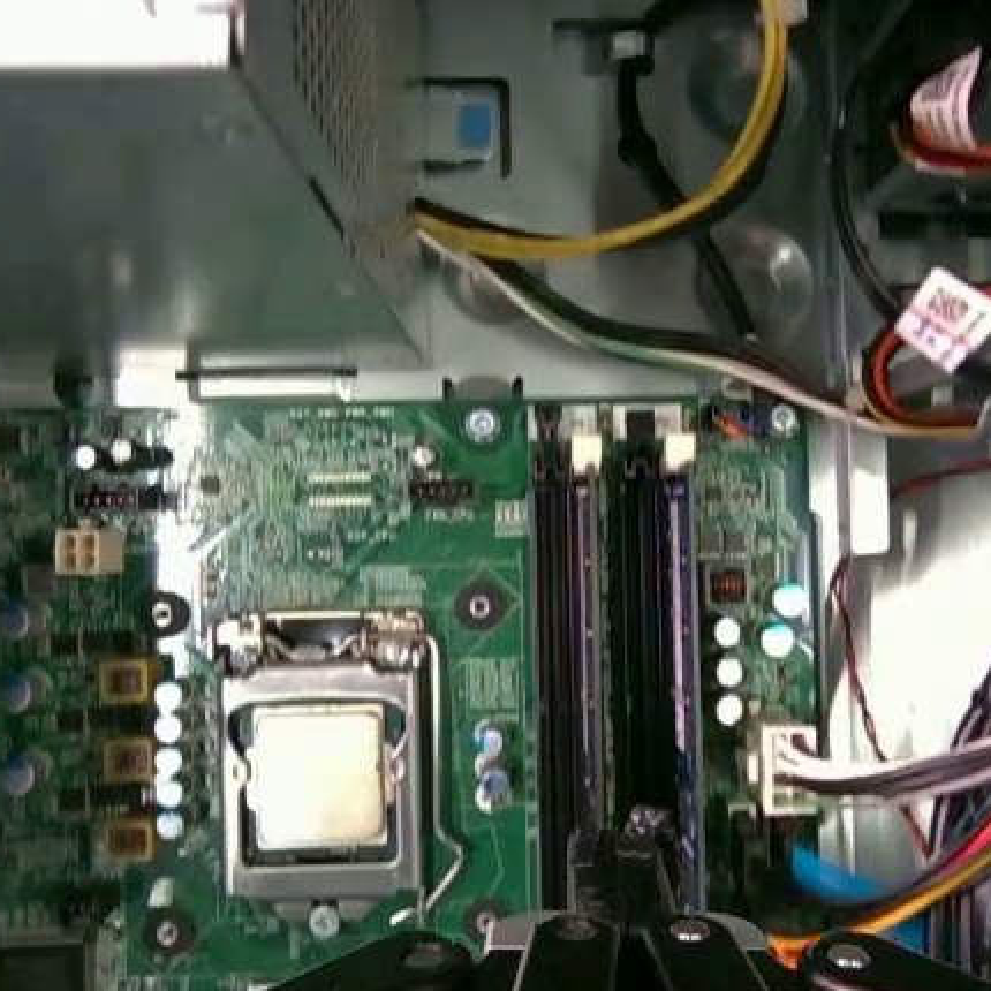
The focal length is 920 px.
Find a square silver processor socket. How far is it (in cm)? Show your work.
Position in the image: (319, 796)
Edge pixels: (315, 706), (320, 849)
Size in pixels = sqrt((320 - 315)^2 + (849 - 706)^2) = 143 px
Actual size ≈ 3.3 cm
Depth = focal length * actual size / size in pixels = 920 * 3.3 / 143 = 21.2 cm
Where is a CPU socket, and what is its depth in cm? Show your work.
Position in the image: (319, 687)
Edge pixels: (326, 614), (326, 899)
Size in pixels = 899 - 614 = 285 px
Actual size ≈ 6.6 cm
Depth = focal length * actual size / size in pixels = 920 * 6.6 / 285 = 21.3 cm
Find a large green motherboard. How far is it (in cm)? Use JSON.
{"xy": [217, 694], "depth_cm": 21.3}
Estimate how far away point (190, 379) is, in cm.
22.1
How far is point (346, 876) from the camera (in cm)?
21.0
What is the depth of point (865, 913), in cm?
17.7
